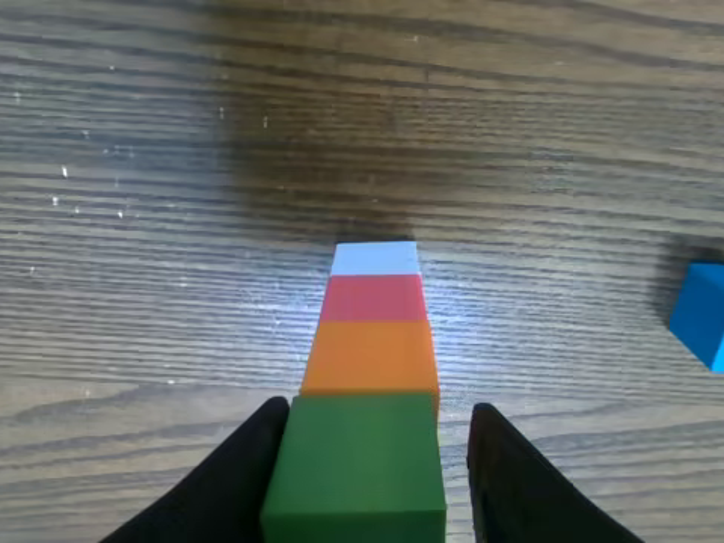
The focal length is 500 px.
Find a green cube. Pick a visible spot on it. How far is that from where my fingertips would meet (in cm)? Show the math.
Where the fingertips would meet: at (379, 428), depth ≈ 9.9 cm
Green cube: at (355, 490), depth ≈ 7.0 cm
Forward = object depth - fingertip depth = 7.0 - 9.9 = -2.9 cm
Right of the fingertips ≈ -0.4 cm
Down from the fingertips ≈ 0.0 cm
Straight-line distance = √(forward² + right² + down²) = √((-2.9)² + (-0.4)² + 0.0²) = 2.9 cm
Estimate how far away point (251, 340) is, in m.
0.18
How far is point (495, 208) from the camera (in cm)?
15.7
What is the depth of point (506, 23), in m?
0.14
